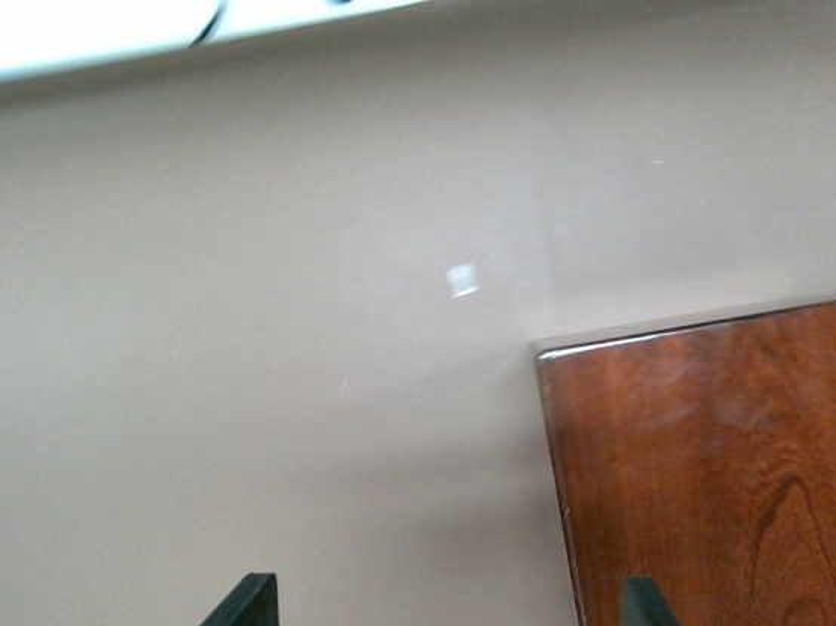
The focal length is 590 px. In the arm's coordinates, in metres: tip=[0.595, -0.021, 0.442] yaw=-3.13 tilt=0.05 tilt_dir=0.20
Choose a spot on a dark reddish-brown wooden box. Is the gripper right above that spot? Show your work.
Dark reddish-brown wooden box: pixel (755, 500)
Spot straight below the gripper: (498, 386)
Error right in the picture ~ 0.179 m
Error up in the picture ~ -0.053 m
Picture right, in the arm's axes = (cos(yaw), sin(yaw)) = (cos(-3.13), sin(-3.13)) = (-1.000, -0.012)
Picture up, in the arm's axes = (-sin(yaw), cos(yaw)) = (0.012, -1.000)
Move = error right * picture right + error up * picture up = 0.179 * (-1.000, -0.012) + (-0.053) * (0.012, -1.000) = (-0.180, 0.051) m
Goal = tip + move = (0.595, -0.021) + (-0.180, 0.051) = (0.415, 0.030) m
Length of the move = sqrt((-0.180)**2 + 0.051**2) = 0.187 m
Lined up (within 0.02 m)? 0.187 >= 0.02, so no
